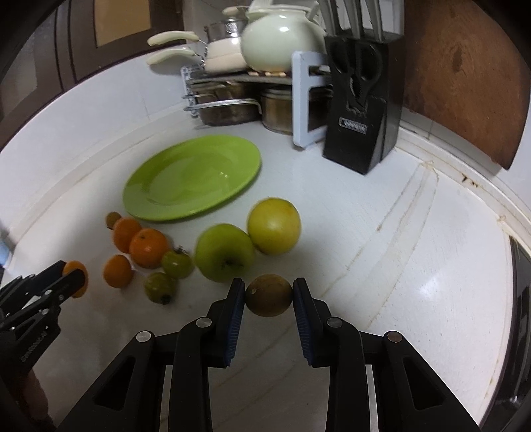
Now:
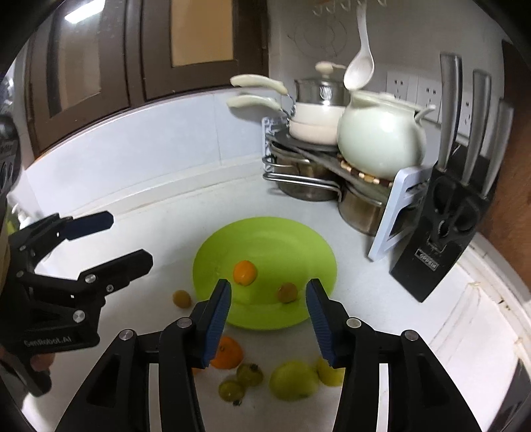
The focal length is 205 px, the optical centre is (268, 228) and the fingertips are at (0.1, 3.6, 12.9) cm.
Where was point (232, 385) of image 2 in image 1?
[157, 278]
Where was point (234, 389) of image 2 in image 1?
[161, 282]
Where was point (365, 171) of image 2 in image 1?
[271, 69]
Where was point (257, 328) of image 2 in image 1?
[185, 214]
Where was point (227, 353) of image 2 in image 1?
[148, 240]
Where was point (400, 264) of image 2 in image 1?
[329, 141]
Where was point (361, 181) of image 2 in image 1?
[268, 77]
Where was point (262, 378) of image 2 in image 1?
[189, 259]
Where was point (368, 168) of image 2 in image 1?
[272, 65]
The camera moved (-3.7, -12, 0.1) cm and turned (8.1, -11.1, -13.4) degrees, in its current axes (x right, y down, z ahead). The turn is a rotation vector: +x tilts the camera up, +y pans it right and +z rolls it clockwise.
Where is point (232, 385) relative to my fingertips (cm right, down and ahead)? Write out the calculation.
Match in image 1: (157, 278)
Lens distortion: too large to triangulate
Depth ≈ 16.5 cm
Right of the camera ≈ -3.8 cm
Down from the camera ≈ 16.4 cm
From the fingertips = (right, down, depth) − fingertips = (-3.8, 16.4, 16.5) − (0.1, 3.6, 12.9) = (-3.9, 12.8, 3.6) cm
Between the fingers? no
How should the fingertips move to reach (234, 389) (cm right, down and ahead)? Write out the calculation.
Match in image 1: (161, 282)
Lens distortion: too large to triangulate
Depth ≈ 16.2 cm
Right of the camera ≈ -3.5 cm
Down from the camera ≈ 16.7 cm
From the fingertips = (right, down, depth) − fingertips = (-3.5, 16.7, 16.2) − (0.1, 3.6, 12.9) = (-3.6, 13.1, 3.3) cm
Between the fingers? no
